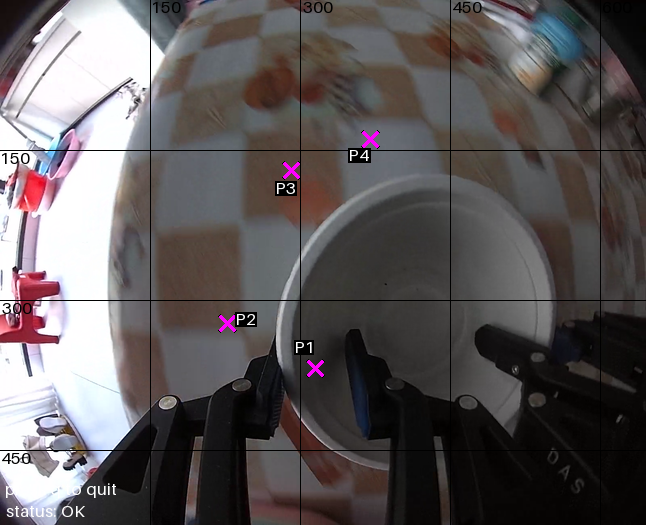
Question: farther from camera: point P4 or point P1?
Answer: point P4

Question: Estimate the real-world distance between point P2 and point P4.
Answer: 5.9 inches

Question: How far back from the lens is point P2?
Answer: 5.7 inches

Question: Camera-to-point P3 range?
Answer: 5.8 inches

